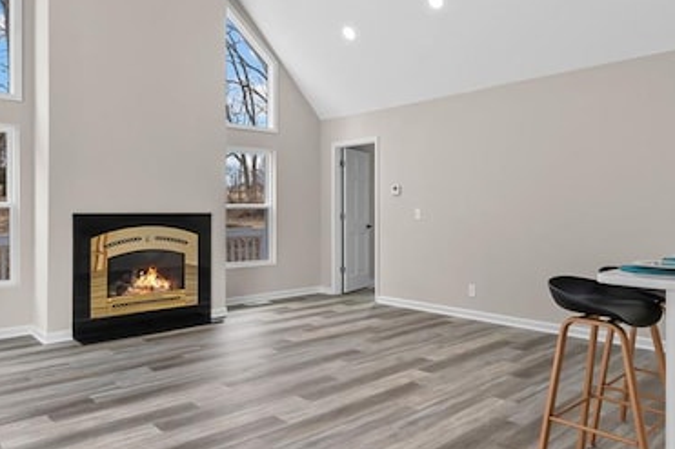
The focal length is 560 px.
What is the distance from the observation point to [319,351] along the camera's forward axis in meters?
4.66

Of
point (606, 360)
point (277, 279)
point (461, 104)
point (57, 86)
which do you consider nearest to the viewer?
point (606, 360)

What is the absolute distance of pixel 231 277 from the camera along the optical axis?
22.6ft

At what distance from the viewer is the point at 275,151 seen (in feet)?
23.6

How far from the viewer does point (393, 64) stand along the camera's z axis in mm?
6096

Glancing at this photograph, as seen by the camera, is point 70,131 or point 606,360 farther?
point 70,131

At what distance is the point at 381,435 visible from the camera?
303 cm

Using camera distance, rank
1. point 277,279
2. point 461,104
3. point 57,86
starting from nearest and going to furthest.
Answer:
point 57,86 < point 461,104 < point 277,279

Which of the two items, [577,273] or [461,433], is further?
[577,273]

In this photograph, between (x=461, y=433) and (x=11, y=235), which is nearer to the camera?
(x=461, y=433)

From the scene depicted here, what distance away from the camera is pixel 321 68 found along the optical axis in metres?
6.79

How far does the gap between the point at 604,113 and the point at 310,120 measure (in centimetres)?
390

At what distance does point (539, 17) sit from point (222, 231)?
374cm

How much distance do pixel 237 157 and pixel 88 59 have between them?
7.47 ft

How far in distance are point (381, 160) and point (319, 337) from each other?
256cm

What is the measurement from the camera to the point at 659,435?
3.00 metres

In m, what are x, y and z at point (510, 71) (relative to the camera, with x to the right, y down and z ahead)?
(1.69, -1.50, 5.34)

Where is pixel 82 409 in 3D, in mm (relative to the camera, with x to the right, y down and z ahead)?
(-1502, 1089, 3482)

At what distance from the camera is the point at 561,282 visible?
2.56m

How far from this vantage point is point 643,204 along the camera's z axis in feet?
15.1

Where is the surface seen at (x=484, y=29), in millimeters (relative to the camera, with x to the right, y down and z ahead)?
(1374, -1813, 5071)

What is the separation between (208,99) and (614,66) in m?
3.89

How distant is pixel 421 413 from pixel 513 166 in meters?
3.00
